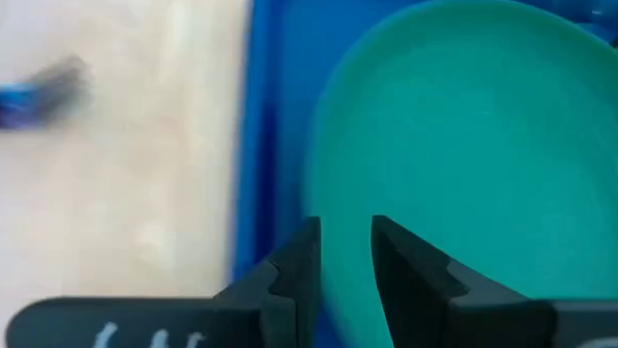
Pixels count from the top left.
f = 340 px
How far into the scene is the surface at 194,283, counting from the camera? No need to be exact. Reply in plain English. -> The camera sees the surface at 194,283 at a depth of 0.16 m.
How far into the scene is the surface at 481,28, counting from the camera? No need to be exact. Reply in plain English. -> The camera sees the surface at 481,28 at a depth of 0.20 m.
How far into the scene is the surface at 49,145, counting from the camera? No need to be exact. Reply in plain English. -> The camera sees the surface at 49,145 at a depth of 0.17 m.
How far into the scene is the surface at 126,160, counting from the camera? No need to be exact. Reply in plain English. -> The camera sees the surface at 126,160 at a depth of 0.17 m.
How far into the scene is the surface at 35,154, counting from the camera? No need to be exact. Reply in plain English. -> The camera sees the surface at 35,154 at a depth of 0.16 m.
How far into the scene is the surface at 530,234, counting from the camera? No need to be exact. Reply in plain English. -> The camera sees the surface at 530,234 at a depth of 0.19 m.
